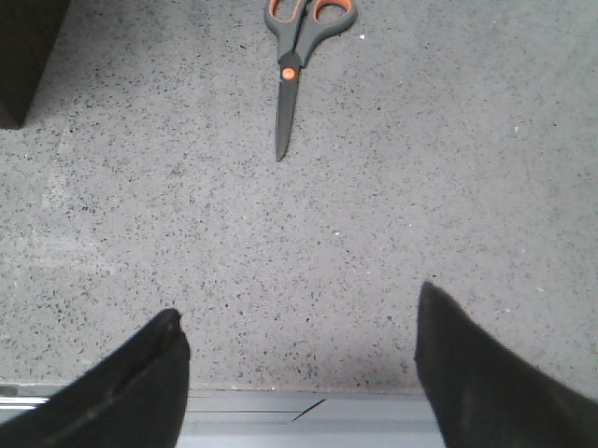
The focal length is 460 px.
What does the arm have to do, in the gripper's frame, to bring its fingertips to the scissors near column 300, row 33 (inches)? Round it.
The scissors near column 300, row 33 is 0 inches to the left, 3 inches up and 13 inches forward.
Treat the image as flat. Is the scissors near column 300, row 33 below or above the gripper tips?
The scissors near column 300, row 33 appears above the gripper tips in the image.
